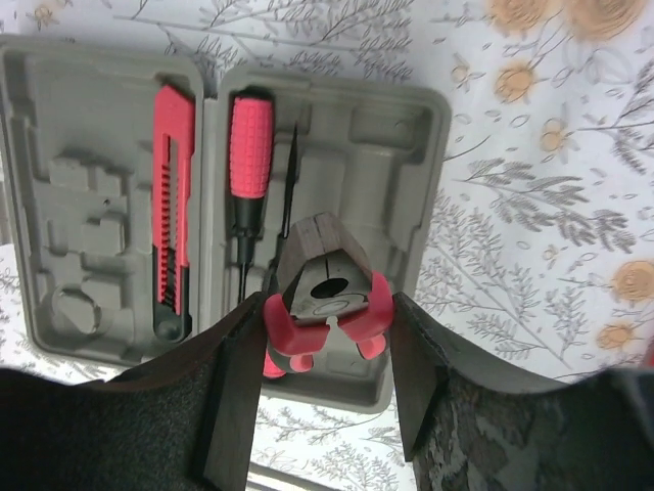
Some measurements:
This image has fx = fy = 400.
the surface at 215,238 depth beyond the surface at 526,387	178 mm.
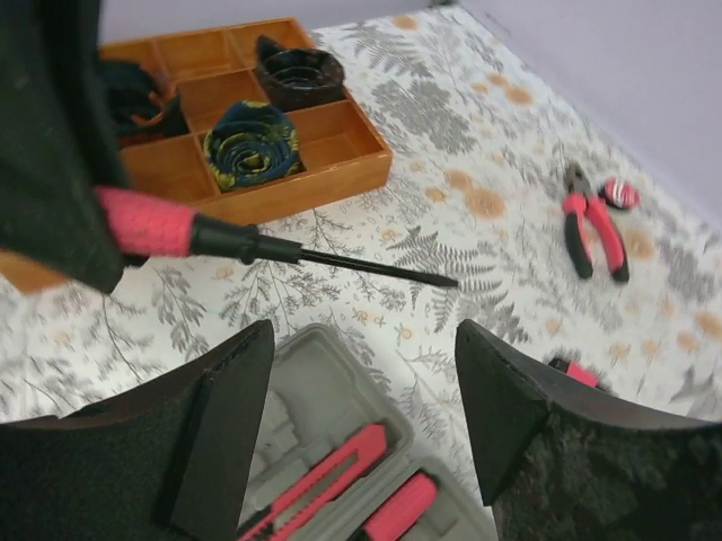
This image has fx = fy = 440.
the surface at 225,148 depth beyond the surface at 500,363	314 mm.
